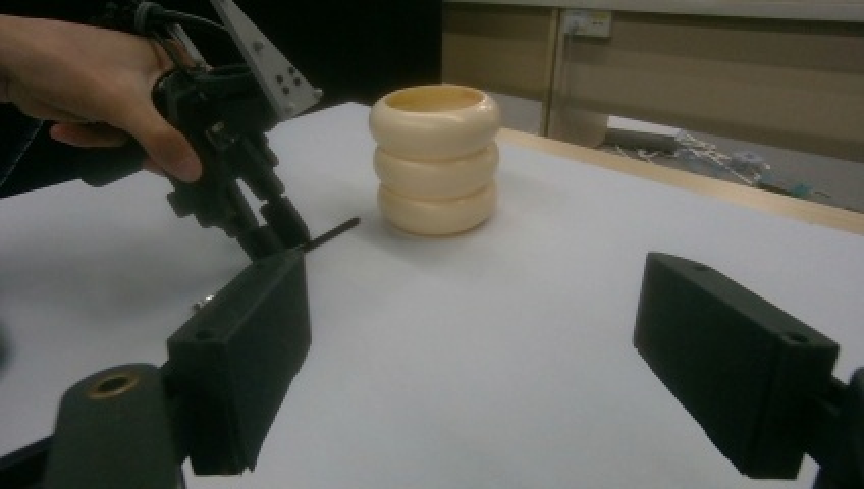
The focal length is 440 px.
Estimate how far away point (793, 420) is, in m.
0.069
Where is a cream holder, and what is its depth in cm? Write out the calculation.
Position in the image: (433, 121)
Edge pixels: (375, 160), (498, 160)
Span in pixels = 498 - 375 = 123 px
Physical span ~ 9.4 cm
Depth = focal length * physical span / span in pixels = 440 * 9.4 / 123 = 33.6 cm
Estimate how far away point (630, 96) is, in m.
1.518
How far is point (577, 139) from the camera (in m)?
1.877
